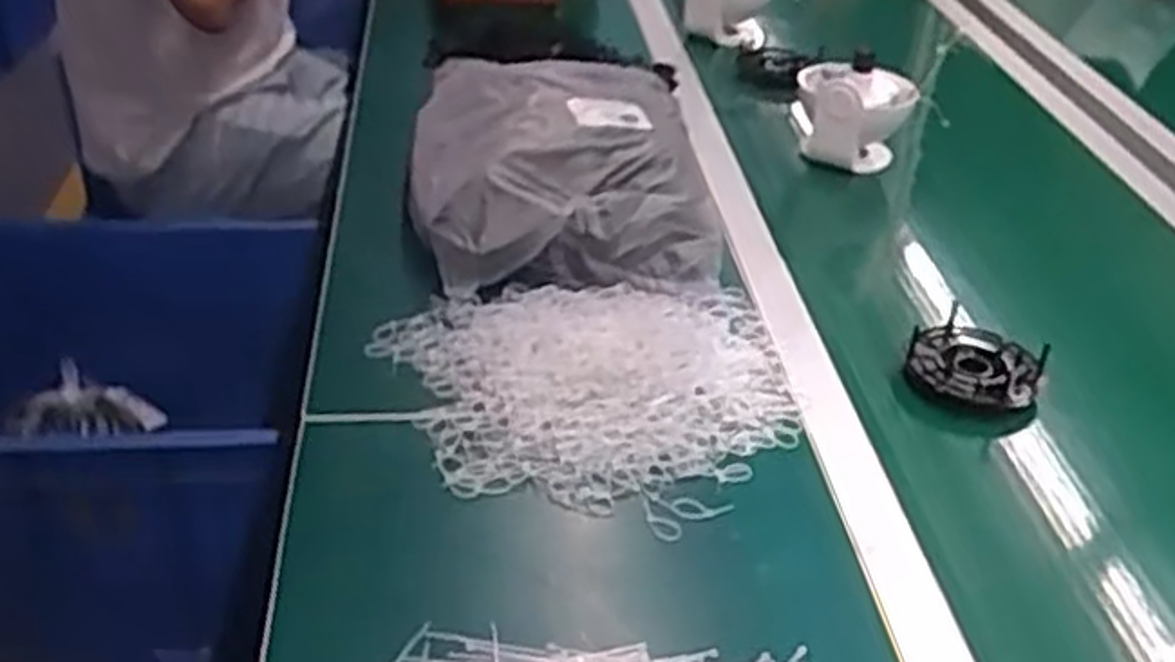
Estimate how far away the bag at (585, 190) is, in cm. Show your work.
Opposite edges: (408, 206), (716, 206)
Physical size ≈ 27.8 cm
Size in the image = 716 - 408 = 308 px
Focal length ≈ 1190 px
Depth = focal length · physical size / size in the image = 1190 · 27.8 / 308 = 107.4 cm
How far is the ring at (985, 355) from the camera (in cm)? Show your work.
Opposite edges: (910, 339), (1040, 381)
Physical size ≈ 10.6 cm
Size in the image = √((1040 - 910)² + (381 - 339)²) = 137 px
Depth = focal length · physical size / size in the image = 1190 · 10.6 / 137 = 92.1 cm
